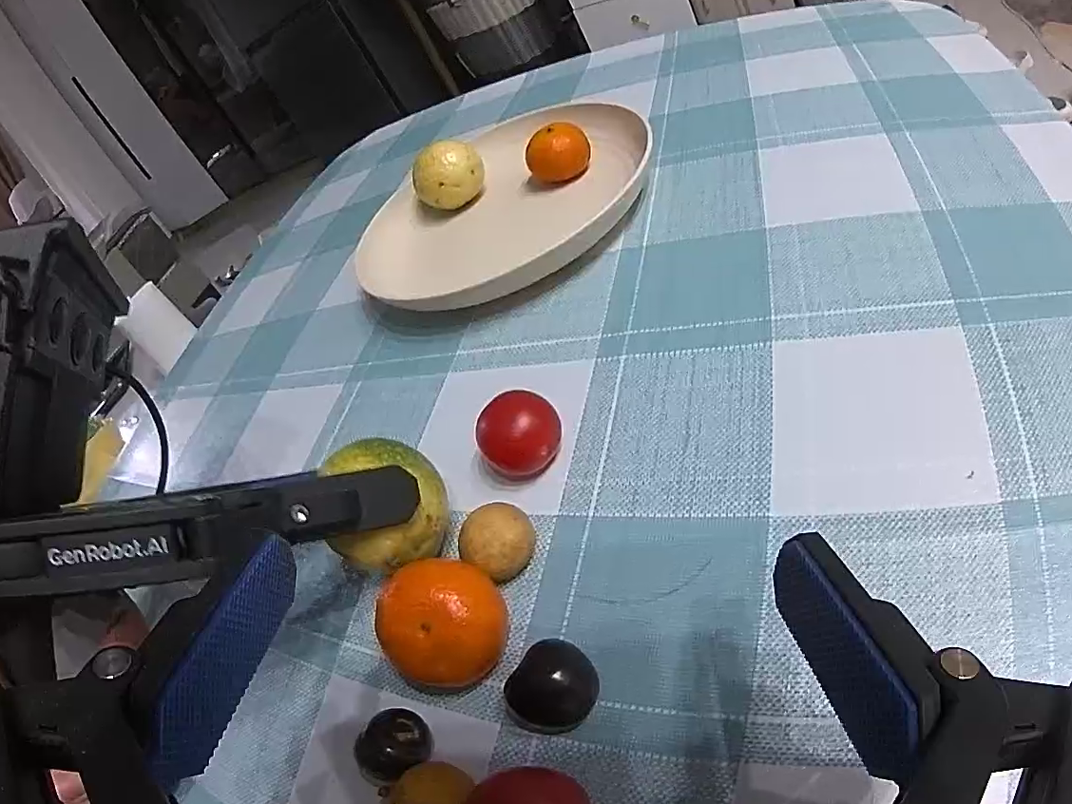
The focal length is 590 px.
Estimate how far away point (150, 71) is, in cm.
212.2
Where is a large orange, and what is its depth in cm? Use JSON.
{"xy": [441, 619], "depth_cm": 15.7}
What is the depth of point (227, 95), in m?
2.206
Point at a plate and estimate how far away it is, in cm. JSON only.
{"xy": [420, 258], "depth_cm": 36.7}
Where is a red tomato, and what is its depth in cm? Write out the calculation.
Position in the image: (515, 426)
Edge pixels: (489, 403), (549, 463)
Span in the image = sqrt((549 - 489)**2 + (463 - 403)**2) = 85 px
Real span ~ 3.1 cm
Distance from the camera = focal length * real span / span in the image = 590 * 3.1 / 85 = 21.5 cm
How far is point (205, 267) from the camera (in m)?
2.385
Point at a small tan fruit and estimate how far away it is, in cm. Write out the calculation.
Position in the image: (494, 533)
Edge pixels: (466, 518), (529, 559)
Span in the image = sqrt((529 - 466)**2 + (559 - 518)**2) = 75 px
Real span ~ 2.5 cm
Distance from the camera = focal length * real span / span in the image = 590 * 2.5 / 75 = 19.7 cm
